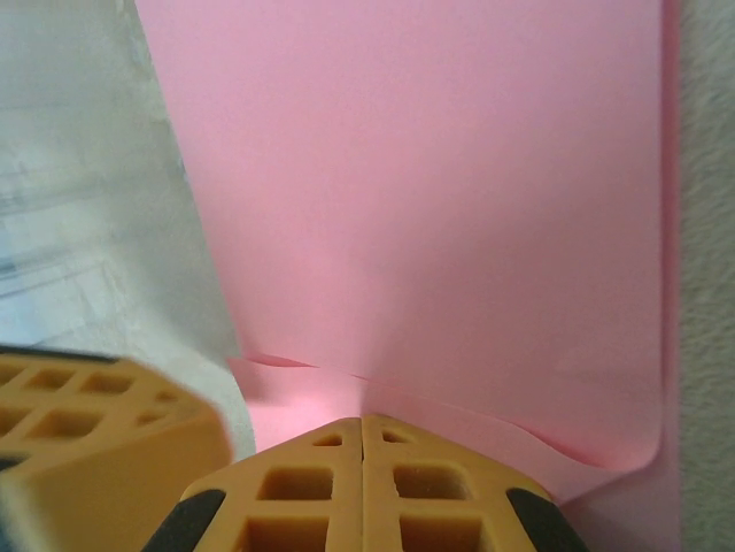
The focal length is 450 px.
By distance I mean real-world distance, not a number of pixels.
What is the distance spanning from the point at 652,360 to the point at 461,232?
0.027 meters

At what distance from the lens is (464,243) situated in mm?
61

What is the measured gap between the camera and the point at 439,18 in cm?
5.3

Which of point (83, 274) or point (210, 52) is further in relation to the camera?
point (83, 274)

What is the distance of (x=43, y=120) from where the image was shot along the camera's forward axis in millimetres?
201

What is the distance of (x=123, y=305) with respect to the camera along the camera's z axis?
0.682 feet

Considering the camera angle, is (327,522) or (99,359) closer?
(327,522)

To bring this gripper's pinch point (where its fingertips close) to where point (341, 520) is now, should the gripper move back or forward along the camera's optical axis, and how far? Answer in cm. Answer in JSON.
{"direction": "back", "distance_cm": 3.7}

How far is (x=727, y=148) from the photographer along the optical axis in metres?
0.039

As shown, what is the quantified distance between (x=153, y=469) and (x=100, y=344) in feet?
0.759

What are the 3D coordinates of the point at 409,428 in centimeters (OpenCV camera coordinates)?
(0.8, 2.9, 8.4)

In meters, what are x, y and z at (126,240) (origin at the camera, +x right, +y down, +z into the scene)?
(-0.090, -0.012, 0.171)

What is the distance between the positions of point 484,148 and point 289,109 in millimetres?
39

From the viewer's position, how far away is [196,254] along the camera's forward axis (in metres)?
0.128

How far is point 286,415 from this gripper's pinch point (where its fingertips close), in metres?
0.031

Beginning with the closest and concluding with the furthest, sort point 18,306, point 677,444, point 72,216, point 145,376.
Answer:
point 677,444 → point 145,376 → point 72,216 → point 18,306

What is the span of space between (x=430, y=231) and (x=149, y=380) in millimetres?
81

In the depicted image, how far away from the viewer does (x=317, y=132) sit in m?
0.076

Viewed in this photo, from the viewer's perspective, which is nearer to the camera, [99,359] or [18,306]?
[99,359]

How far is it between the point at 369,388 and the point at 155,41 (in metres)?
0.092

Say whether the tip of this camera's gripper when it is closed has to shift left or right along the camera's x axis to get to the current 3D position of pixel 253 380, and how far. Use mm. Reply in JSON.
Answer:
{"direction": "left", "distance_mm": 32}

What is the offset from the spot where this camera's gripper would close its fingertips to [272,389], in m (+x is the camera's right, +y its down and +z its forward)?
(-0.025, -0.003, 0.025)

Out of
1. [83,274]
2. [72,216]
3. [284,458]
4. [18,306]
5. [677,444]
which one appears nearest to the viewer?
[677,444]

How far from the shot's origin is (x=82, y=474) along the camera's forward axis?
7.7 cm

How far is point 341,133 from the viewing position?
0.072 meters

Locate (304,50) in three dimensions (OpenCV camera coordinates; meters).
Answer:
(-0.009, -0.035, 0.071)
